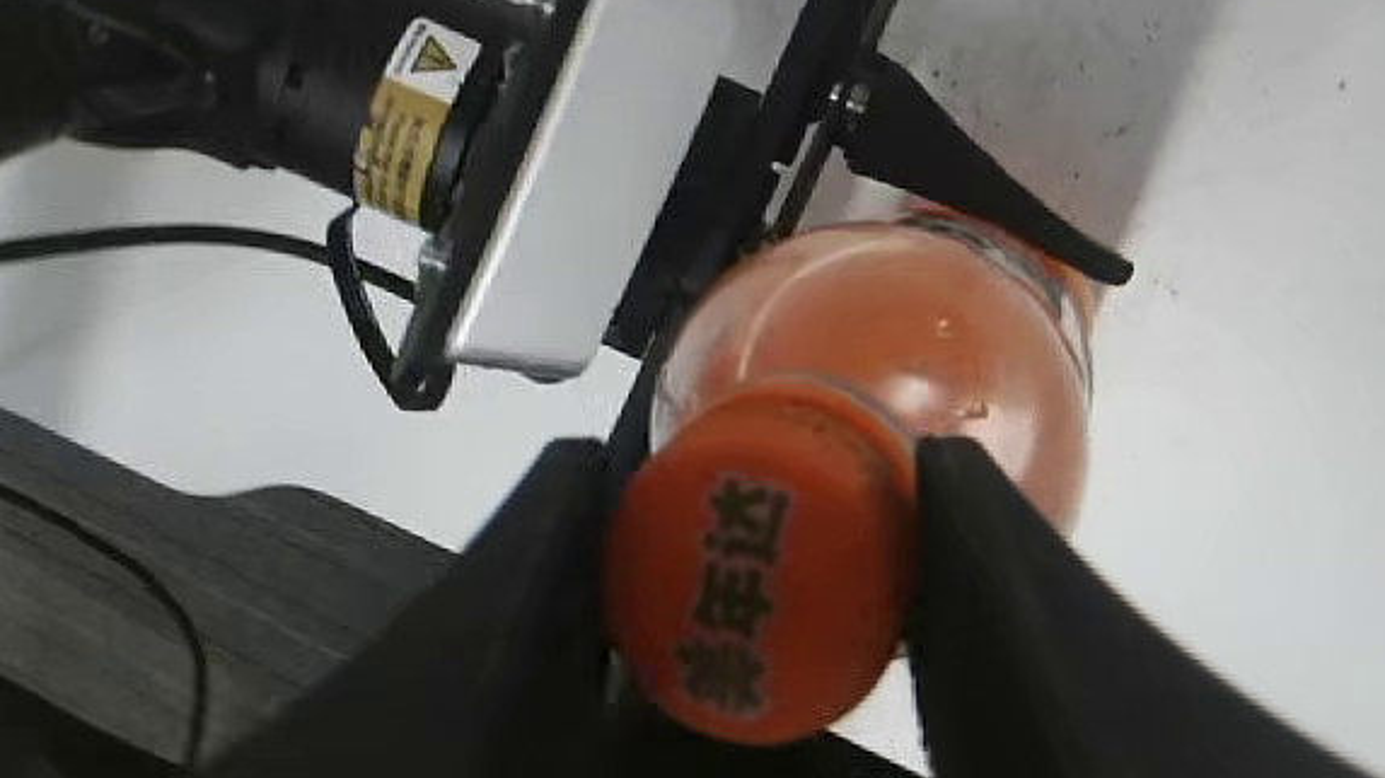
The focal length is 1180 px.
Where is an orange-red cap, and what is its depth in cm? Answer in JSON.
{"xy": [760, 547], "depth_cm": 10.5}
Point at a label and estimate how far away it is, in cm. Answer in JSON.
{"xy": [431, 61], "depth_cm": 24.4}
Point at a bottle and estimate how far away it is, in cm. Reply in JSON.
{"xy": [803, 605], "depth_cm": 10.5}
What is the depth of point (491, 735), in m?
0.071
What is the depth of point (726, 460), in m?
0.107
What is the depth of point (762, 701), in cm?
10.7
